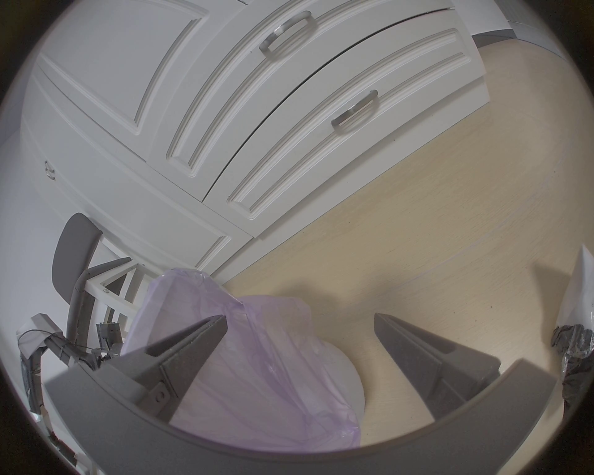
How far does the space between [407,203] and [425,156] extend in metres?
0.140

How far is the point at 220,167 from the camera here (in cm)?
31.6

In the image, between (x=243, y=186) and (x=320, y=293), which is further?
(x=243, y=186)

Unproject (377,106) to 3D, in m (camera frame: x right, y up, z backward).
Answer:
(0.152, 0.250, -0.231)

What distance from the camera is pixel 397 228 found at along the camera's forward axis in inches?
9.94

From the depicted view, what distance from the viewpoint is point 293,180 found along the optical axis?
34.9cm

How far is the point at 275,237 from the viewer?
482mm

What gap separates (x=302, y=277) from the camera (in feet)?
1.183

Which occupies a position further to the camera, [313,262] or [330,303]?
[313,262]

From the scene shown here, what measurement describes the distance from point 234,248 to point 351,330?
1.376 feet

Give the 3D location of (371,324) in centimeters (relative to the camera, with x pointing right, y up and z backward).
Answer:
(10.9, -12.6, -20.3)

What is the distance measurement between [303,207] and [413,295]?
1.015 ft

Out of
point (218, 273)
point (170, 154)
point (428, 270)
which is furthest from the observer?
point (218, 273)

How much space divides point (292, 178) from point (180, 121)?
27.2 cm

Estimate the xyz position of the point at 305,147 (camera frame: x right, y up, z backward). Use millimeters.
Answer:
(17, 181, -296)

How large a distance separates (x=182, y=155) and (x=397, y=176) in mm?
480

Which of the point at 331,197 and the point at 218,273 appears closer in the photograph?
the point at 331,197

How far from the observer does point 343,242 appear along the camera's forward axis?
32.9cm

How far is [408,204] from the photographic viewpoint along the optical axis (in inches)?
10.11

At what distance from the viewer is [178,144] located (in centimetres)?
26.7

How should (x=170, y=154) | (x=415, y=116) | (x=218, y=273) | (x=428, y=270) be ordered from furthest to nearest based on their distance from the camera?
1. (x=218, y=273)
2. (x=170, y=154)
3. (x=415, y=116)
4. (x=428, y=270)

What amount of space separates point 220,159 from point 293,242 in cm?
28.8

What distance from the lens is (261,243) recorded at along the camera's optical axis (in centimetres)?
49.8
